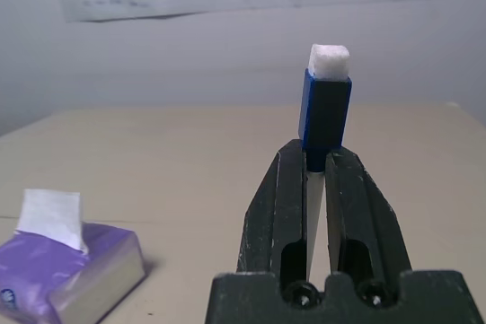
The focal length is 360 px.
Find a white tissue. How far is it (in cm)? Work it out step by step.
Position in the image: (50, 214)
Edge pixels: (51, 238), (62, 192)
Span in pixels = √((62 − 51)² + (238 − 192)²) = 47 px
Physical span ≈ 4.8 cm
Distance = focal length × physical span / span in pixels = 360 × 4.8 / 47 = 36.8 cm
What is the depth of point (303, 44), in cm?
133.9
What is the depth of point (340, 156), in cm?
11.2
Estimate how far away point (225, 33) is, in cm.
136.2
